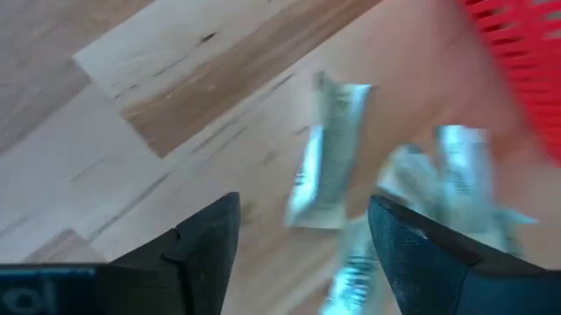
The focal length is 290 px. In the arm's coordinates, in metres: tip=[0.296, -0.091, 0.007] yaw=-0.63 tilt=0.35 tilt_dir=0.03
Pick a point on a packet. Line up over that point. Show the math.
Packet: pixel (316, 201)
Going straight down, the gripper lands at: (300, 202)
Offset right in the image ≈ 0.007 m
Offset up in the image ≈ 0.000 m
Image right, in the arm's axes = (cos(yaw), sin(yaw)) = (cos(-0.63), sin(-0.63)) = (0.808, -0.589)
Image up, in the arm's axes = (-sin(yaw), cos(yaw)) = (0.589, 0.808)
Move = offset right × image right + offset up × image up = 0.007 × (0.808, -0.589) + 0.000 × (0.589, 0.808) = (0.006, -0.004) m
Target = tip + move = (0.296, -0.091) + (0.006, -0.004) = (0.302, -0.095) m
Distance to move = √(0.006² + (-0.004)²) = 0.007 m
Lined up before moving (within 0.02 m)? 0.007 < 0.02, so yes
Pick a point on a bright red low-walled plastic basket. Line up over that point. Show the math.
Bright red low-walled plastic basket: pixel (517, 23)
Going straight down, the gripper lands at: (300, 202)
Offset right in the image ≈ 0.078 m
Offset up in the image ≈ 0.071 m
Image right, in the arm's axes = (cos(yaw), sin(yaw)) = (cos(-0.63), sin(-0.63)) = (0.808, -0.589)
Image up, in the arm's axes = (-sin(yaw), cos(yaw)) = (0.589, 0.808)
Move = offset right × image right + offset up × image up = 0.078 × (0.808, -0.589) + 0.071 × (0.589, 0.808) = (0.105, 0.011) m
Target = tip + move = (0.296, -0.091) + (0.105, 0.011) = (0.401, -0.080) m
Distance to move = √(0.105² + 0.011²) = 0.106 m
Lined up before moving (within 0.02 m)? 0.106 ≥ 0.02, so no
